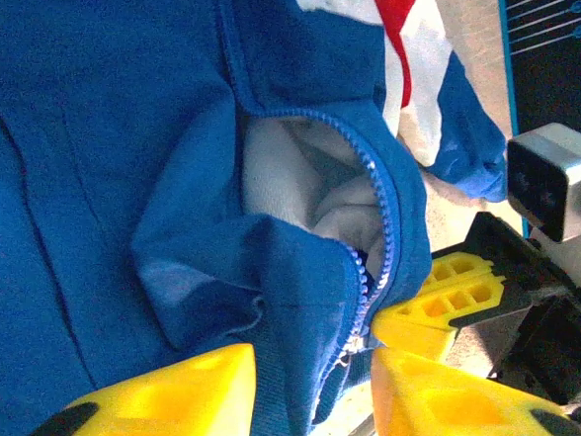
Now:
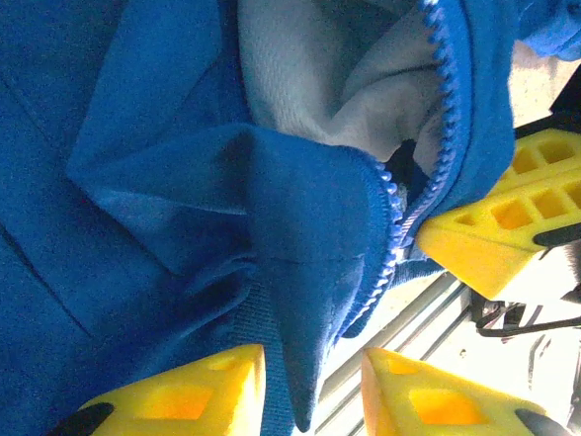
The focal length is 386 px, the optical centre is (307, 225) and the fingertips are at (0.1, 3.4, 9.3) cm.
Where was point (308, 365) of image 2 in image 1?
[303, 388]
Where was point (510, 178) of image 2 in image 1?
[432, 283]
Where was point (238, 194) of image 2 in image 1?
[252, 267]
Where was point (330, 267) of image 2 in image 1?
[321, 310]
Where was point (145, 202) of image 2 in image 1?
[176, 276]
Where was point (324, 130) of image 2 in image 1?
[312, 231]
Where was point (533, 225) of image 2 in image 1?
[448, 314]
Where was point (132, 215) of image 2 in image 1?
[161, 288]
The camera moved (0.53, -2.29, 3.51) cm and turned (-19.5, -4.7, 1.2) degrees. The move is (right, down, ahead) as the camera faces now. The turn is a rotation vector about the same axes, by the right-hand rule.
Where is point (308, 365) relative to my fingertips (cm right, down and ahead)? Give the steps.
In image 1: (303, 388)
Lens distortion: small
Corrected for the turn = (303, 388) rotated by (19.5, 4.7, -1.2) degrees = (336, 248)
Parallax in y = 248 − 365 = -117 px
Pixels from centre = 248 − 225 = 23 px
Depth = (focal length × move down − pixels from centre × move ahead) / parallax = (386 × (-2.29) − 23 × 3.51) / (-117) = (-883.94 − 80.73) / (-117) = -964.67 / (-117) = 8.2 cm
Right of the camera = (x − centre x) × depth / focal length = (308 − 307) × 8.2 / 386 = 0.0 cm
Down from the camera = (y − centre y) × depth / focal length = (365 − 225) × 8.2 / 386 = 3.0 cm
Offset = (right, down, depth) − fingertips = (0.0, 3.0, 8.2) − (0.1, 3.4, 9.3) = (-0.1, -0.4, -1.1) cm
Is that point where the fingertips would close? yes
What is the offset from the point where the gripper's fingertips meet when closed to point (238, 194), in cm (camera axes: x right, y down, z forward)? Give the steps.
In image 1: (252, 267)
Lens distortion: small
Corrected for the turn = (252, 267) rotated by (19.5, 4.7, -1.2) degrees = (283, 135)
Parallax in y = 135 − 194 = -59 px
Pixels from centre = 135 − 225 = -90 px
Depth = (focal length × move down − pixels from centre × move ahead) / parallax = (386 × (-2.29) − (-90) × 3.51) / (-59) = (-883.94 − (-315.9)) / (-59) = -568.04 / (-59) = 9.6 cm
Right of the camera = (x − centre x) × depth / focal length = (238 − 307) × 9.6 / 386 = -1.7 cm
Down from the camera = (y − centre y) × depth / focal length = (194 − 225) × 9.6 / 386 = -0.8 cm
Offset = (right, down, depth) − fingertips = (-1.7, -0.8, 9.6) − (0.1, 3.4, 9.3) = (-1.8, -4.2, 0.3) cm
Is that point where the fingertips would close? no
